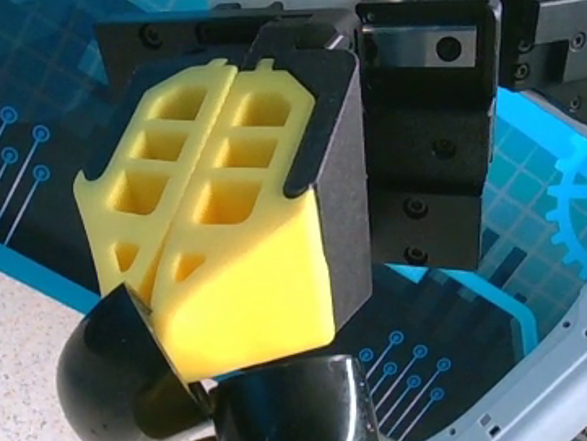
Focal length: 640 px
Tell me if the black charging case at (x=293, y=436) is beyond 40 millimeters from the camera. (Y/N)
Y
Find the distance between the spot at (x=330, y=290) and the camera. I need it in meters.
0.123
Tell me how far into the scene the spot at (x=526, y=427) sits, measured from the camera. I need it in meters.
0.411
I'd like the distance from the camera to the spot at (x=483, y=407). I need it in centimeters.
43.3
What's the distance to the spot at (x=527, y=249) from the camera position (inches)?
28.9
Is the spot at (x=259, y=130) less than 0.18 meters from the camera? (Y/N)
Y
